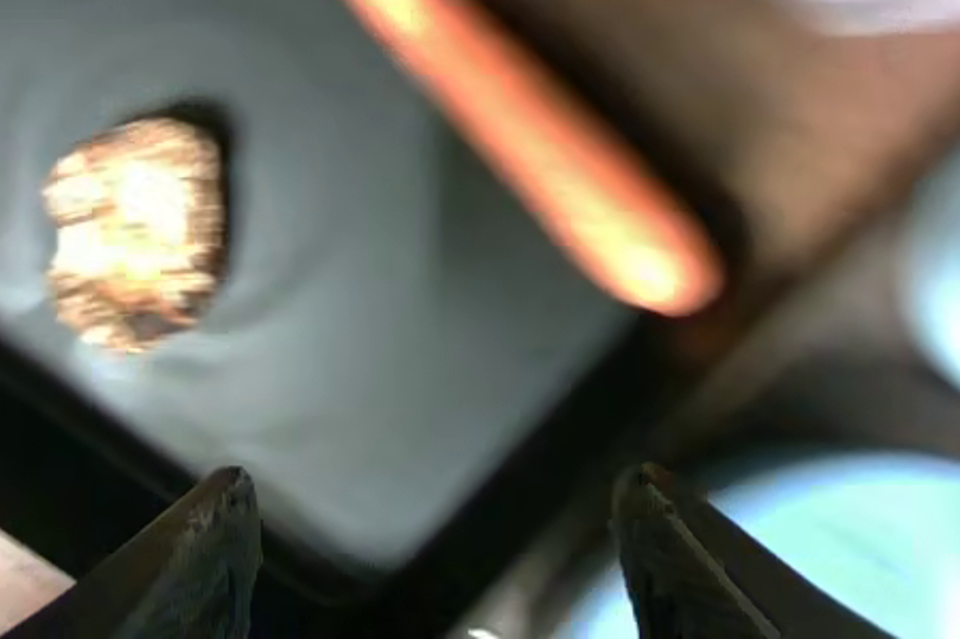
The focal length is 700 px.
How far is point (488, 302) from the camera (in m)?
0.21
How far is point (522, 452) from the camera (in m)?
0.22
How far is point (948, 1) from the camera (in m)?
0.21
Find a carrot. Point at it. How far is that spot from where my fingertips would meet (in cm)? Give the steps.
Where the fingertips would meet: pixel (432, 501), depth ≈ 9.5 cm
Carrot: pixel (612, 214), depth ≈ 18.5 cm
Forward = object depth - fingertip depth = 18.5 - 9.5 = 9.0 cm
Right of the fingertips ≈ 4.7 cm
Down from the fingertips ≈ -4.5 cm
Distance = √(forward² + right² + down²) = √(9.0² + 4.7² + (-4.5)²) = 11.1 cm
